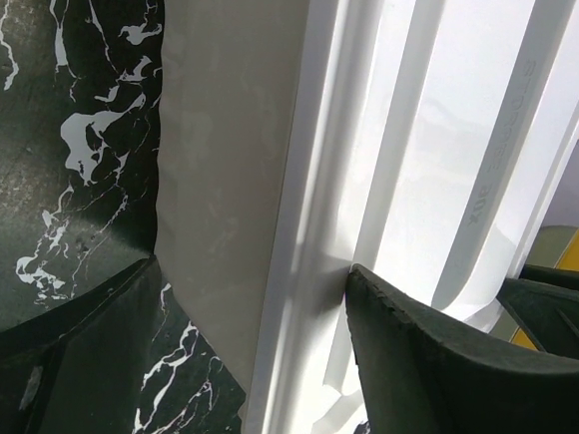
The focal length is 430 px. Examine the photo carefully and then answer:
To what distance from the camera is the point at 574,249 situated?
2.133ft

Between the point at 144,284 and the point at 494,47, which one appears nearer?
the point at 144,284

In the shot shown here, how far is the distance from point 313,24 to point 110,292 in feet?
0.28

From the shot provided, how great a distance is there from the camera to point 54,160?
0.696ft

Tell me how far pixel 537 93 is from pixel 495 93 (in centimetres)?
3.5

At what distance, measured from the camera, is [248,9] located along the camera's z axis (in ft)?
0.46

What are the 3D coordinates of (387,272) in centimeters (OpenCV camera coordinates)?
(3.7, 2.1, 16.7)

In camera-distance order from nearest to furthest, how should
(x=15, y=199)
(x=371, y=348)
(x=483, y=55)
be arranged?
(x=371, y=348) < (x=483, y=55) < (x=15, y=199)

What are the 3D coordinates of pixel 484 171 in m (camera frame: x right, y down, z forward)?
(0.084, -0.020, 0.192)

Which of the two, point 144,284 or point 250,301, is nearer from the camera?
point 144,284

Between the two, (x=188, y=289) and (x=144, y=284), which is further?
(x=188, y=289)

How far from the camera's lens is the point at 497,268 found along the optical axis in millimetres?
258

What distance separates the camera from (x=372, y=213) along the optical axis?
144 mm

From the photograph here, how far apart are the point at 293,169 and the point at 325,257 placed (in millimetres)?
29

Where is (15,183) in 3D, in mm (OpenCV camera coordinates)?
(-136, -17, 203)

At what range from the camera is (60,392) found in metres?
0.07

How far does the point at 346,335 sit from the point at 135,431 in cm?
26.0

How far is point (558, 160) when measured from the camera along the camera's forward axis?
24.4 cm

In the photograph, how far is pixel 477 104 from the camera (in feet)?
0.54

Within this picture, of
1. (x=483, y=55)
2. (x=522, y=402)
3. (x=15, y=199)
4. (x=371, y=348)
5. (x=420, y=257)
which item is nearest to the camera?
(x=522, y=402)

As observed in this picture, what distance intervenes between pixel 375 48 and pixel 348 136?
23mm

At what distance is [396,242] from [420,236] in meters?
0.02

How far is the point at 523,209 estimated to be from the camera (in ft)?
0.79
